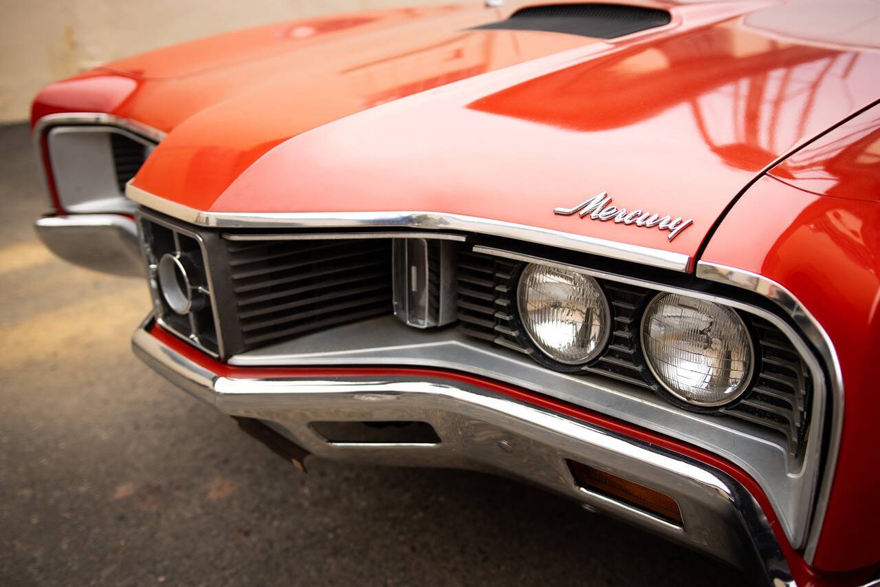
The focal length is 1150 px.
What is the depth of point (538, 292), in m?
1.60
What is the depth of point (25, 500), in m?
2.20
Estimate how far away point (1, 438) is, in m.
2.43
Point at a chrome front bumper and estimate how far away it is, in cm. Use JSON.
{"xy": [491, 449], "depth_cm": 164.5}
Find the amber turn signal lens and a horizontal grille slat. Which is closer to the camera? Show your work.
Amber turn signal lens: pixel (625, 492), depth ≈ 155.9 cm
Horizontal grille slat: pixel (298, 263), depth ≈ 175.4 cm
Compare the depths: 155.9 < 175.4
Answer: amber turn signal lens
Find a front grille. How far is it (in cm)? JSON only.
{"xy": [476, 297], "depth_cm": 168.5}
